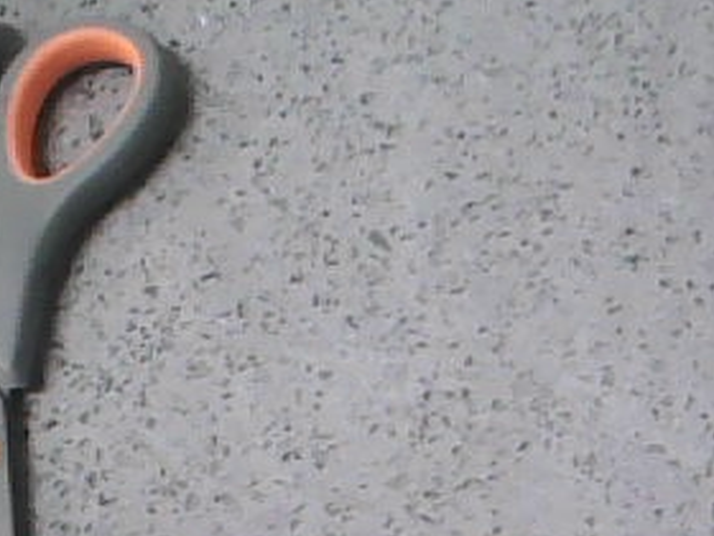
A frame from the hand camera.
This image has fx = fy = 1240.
Let me know the depth of the surface at column 399, row 453. I need it in cm.
roughly 24.2 cm
Let me know the depth of the surface at column 638, row 399. I need it in cm.
roughly 23.8 cm
Let me know the depth of the surface at column 526, row 75. I need it in cm.
roughly 28.8 cm
Let me know the depth of the surface at column 697, row 379. I need it in cm.
roughly 23.8 cm
Let me know the depth of the surface at column 289, row 156. I need it in cm.
roughly 28.8 cm
Let me know the depth of the surface at column 401, row 225. I need it in cm.
roughly 27.1 cm
